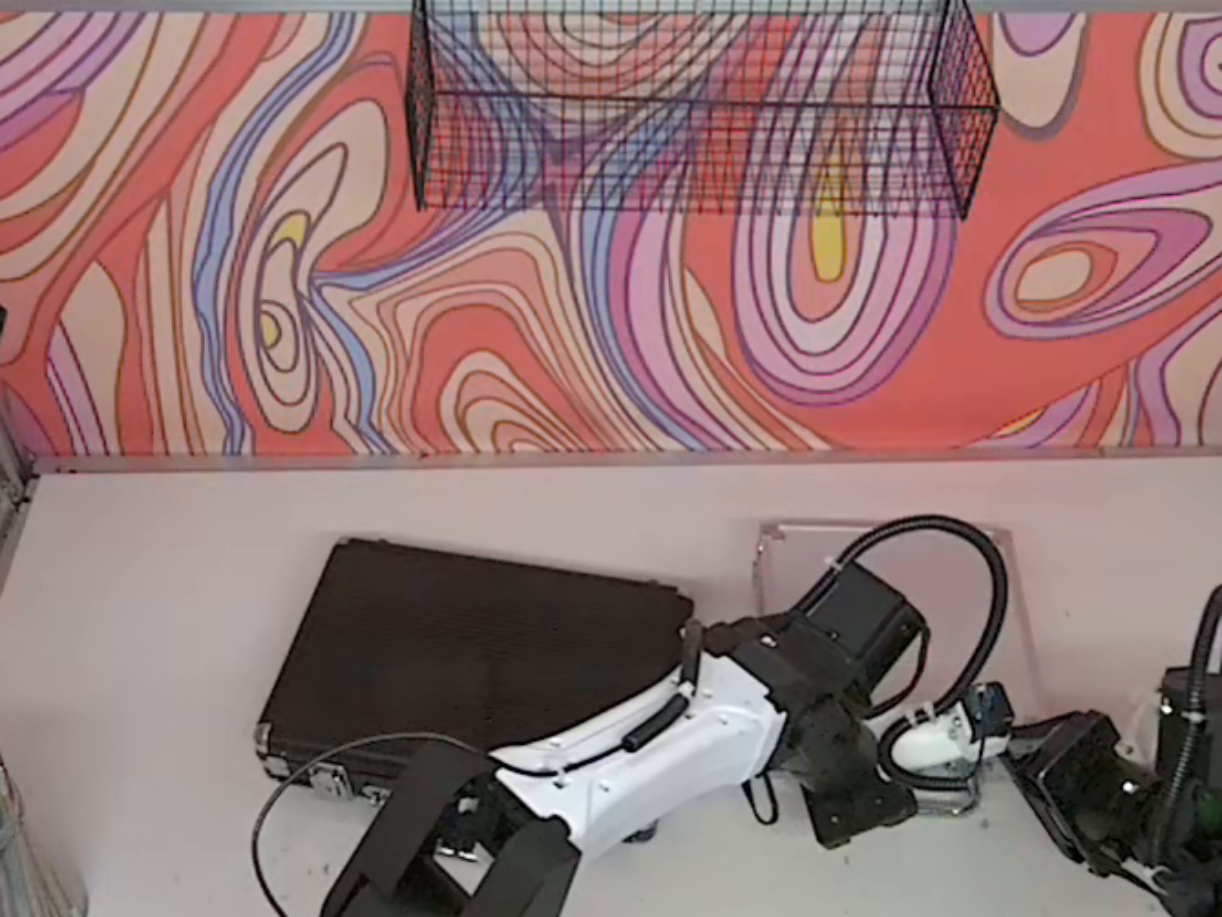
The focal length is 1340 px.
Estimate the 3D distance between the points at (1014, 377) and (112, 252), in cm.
78.2
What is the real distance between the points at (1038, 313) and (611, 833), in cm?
72.8
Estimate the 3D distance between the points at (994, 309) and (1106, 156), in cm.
15.6
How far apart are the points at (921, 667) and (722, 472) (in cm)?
45.9
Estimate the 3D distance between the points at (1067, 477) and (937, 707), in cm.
47.7
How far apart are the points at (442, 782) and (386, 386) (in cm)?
65.6
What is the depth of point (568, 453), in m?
1.259
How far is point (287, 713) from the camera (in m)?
0.977
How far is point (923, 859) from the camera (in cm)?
97.4
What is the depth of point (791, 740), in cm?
74.2
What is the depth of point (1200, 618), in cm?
76.6
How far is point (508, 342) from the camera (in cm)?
116.6
